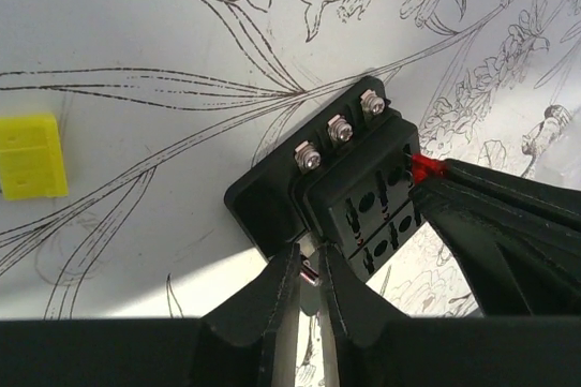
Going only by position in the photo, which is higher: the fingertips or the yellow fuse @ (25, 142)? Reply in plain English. The yellow fuse @ (25, 142) is higher in the photo.
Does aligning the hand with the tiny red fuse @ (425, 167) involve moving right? yes
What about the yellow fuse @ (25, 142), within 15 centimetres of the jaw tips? yes
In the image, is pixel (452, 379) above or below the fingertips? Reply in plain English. In the image, pixel (452, 379) is below the fingertips.
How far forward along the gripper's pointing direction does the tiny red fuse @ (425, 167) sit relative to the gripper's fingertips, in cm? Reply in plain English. The approach depth from the fingertips to the tiny red fuse @ (425, 167) is about 2.2 centimetres.
